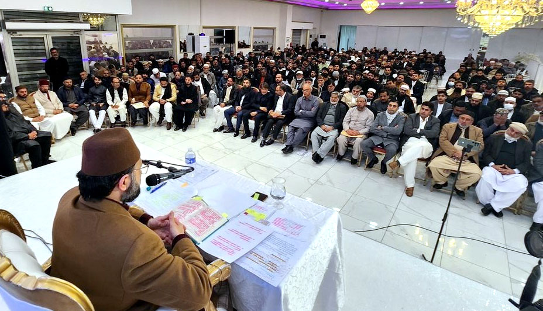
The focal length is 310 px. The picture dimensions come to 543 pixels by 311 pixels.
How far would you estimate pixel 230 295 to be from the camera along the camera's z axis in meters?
1.58

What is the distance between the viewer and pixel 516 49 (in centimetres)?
1509

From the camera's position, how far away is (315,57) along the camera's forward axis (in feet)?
42.8

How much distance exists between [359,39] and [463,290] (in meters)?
19.1

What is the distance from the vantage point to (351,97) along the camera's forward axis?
6.52 metres

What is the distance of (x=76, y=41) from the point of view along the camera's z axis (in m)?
7.46

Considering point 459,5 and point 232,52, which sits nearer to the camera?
point 459,5

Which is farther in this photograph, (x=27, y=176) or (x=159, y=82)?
(x=159, y=82)

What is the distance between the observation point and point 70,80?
5.75 m

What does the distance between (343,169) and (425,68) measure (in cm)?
1040

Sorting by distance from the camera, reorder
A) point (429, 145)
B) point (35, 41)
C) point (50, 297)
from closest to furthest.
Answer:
point (50, 297) → point (429, 145) → point (35, 41)

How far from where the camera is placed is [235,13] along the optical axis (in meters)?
12.6

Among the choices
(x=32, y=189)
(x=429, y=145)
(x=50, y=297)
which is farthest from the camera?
(x=429, y=145)

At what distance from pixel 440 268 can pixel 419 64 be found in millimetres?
12471

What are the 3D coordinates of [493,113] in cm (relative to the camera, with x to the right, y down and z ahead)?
(390, -75, 544)

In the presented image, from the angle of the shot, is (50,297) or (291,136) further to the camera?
(291,136)

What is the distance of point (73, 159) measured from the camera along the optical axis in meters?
2.83

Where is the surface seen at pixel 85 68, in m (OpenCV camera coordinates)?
(-4.63, -2.17, 7.72)

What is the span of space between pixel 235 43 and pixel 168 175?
12309 millimetres

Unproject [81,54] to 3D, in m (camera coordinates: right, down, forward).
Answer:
(-4.66, -2.47, 7.57)

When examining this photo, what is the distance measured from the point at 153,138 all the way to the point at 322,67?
773 centimetres

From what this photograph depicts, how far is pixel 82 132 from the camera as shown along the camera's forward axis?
5801mm

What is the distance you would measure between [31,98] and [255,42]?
10.9 m
